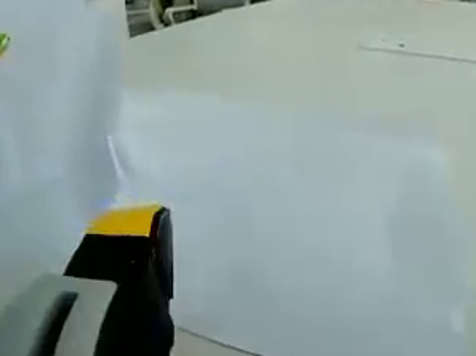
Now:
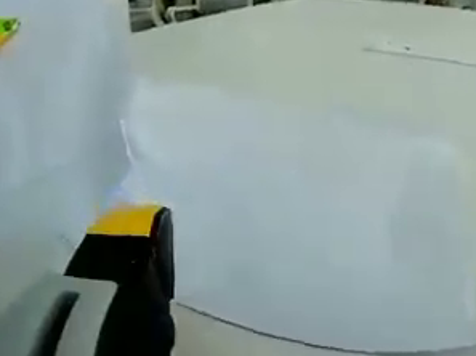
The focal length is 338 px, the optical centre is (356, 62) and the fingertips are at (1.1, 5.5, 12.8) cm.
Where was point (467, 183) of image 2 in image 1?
[462, 186]
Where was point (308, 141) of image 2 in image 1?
[299, 149]
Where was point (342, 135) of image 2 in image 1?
[333, 141]
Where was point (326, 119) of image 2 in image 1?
[317, 124]
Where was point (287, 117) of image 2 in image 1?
[279, 124]
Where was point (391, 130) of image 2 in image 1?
[384, 134]
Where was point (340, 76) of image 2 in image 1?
[333, 77]
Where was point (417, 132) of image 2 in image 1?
[410, 135]
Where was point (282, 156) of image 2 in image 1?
[274, 165]
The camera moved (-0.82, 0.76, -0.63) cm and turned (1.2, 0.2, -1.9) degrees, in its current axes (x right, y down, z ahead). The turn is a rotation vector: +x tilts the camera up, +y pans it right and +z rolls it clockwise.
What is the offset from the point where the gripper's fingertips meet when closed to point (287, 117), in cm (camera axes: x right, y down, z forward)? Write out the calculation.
Match in image 1: (279, 124)
Lens distortion: small
With the camera's turn undone = (279, 124) rotated by (-1.2, -0.2, 1.9) degrees = (275, 129)
Parallax in x = 275 - 287 = -12 px
Pixels from centre = 275 - 356 = -81 px
Depth = (focal length * move right - pixels from centre * move ahead) / parallax = (338 * (-0.82) - (-81) * (-0.63)) / (-12) = (-277.16 - 51.03) / (-12) = -328.19 / (-12) = 27.3 cm
Right of the camera ≈ -5.7 cm
Down from the camera ≈ 4.6 cm
Offset = (right, down, depth) - fingertips = (-5.7, 4.6, 27.3) - (1.1, 5.5, 12.8) = (-6.8, -0.9, 14.5) cm
If I closed now, would that point be between the fingertips? no
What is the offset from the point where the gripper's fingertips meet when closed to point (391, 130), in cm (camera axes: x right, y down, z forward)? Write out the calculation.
Match in image 1: (384, 134)
Lens distortion: small
With the camera's turn undone = (384, 134) rotated by (-1.2, -0.2, 1.9) degrees = (380, 142)
Parallax in y = 142 - 130 = 12 px
Pixels from centre = 142 - 62 = 80 px
Depth = (focal length * move down - pixels from centre * move ahead) / parallax = (338 * 0.76 - 80 * (-0.63)) / 12 = (256.88 - (-50.4)) / 12 = 307.28 / 12 = 25.6 cm
Right of the camera ≈ 2.7 cm
Down from the camera ≈ 5.3 cm
Offset = (right, down, depth) - fingertips = (2.7, 5.3, 25.6) - (1.1, 5.5, 12.8) = (1.6, -0.2, 12.8) cm
If I closed now, would that point be between the fingertips? no
